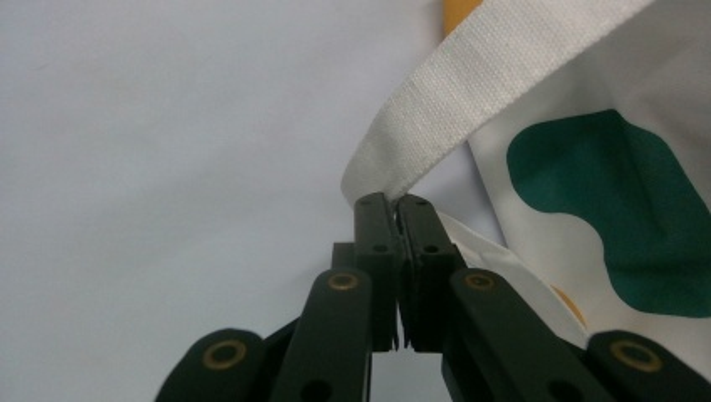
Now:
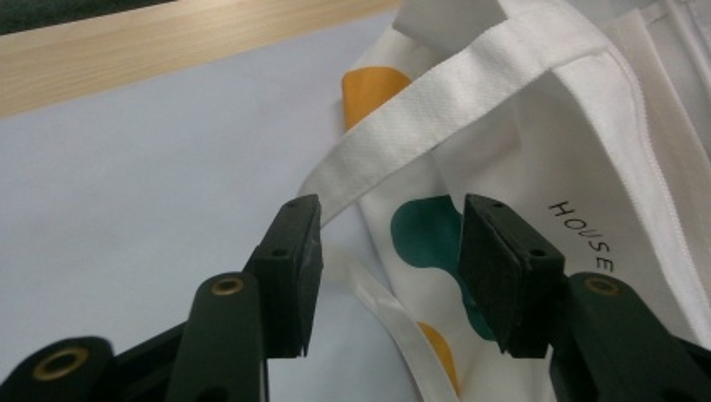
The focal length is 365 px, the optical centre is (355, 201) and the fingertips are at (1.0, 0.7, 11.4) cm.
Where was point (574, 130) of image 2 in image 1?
out of view
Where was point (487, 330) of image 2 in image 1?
[639, 300]
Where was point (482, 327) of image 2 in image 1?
[632, 295]
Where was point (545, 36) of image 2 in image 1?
out of view
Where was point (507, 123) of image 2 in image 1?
out of view
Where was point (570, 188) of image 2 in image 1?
out of view
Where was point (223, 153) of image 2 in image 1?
[291, 53]
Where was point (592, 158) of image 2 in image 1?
out of view
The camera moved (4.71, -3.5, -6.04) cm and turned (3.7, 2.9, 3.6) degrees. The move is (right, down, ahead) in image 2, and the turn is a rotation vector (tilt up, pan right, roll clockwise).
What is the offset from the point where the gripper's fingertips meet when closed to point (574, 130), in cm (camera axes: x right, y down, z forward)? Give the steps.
In image 1: out of view, so can't triangulate
Depth ≈ 11.6 cm
Right of the camera = (x − centre x) × depth ÷ focal length = (574 − 355) × 11.6 ÷ 365 = 7.0 cm
Down from the camera = (y − centre y) × depth ÷ focal length = (130 − 201) × 11.6 ÷ 365 = -2.3 cm
From the fingertips = (right, down, depth) − fingertips = (7.0, -2.3, 11.6) − (1.0, 0.7, 11.4) = (6.0, -3.0, 0.2) cm
Between the fingers? no
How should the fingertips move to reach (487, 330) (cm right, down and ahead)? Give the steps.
In image 1: (639, 300)
Lens distortion: small
Without the rotation = (639, 300) rotated by (-3.7, -2.9, -3.6) degrees = (621, 304)
Parallax in x = 621 − 487 = 134 px
Pixels from centre = 621 − 355 = 266 px
Depth = (focal length × move right − pixels from centre × move ahead) ÷ parallax = (365 × 4.71 − 266 × (-6.04)) ÷ 134 = (1719.15 − (-1606.64)) ÷ 134 = 3325.79 ÷ 134 = 24.8 cm
Right of the camera = (x − centre x) × depth ÷ focal length = (487 − 355) × 24.8 ÷ 365 = 9.0 cm
Down from the camera = (y − centre y) × depth ÷ focal length = (330 − 201) × 24.8 ÷ 365 = 8.8 cm
From the fingertips = (right, down, depth) − fingertips = (9.0, 8.8, 24.8) − (1.0, 0.7, 11.4) = (8.0, 8.1, 13.4) cm
Between the fingers? no
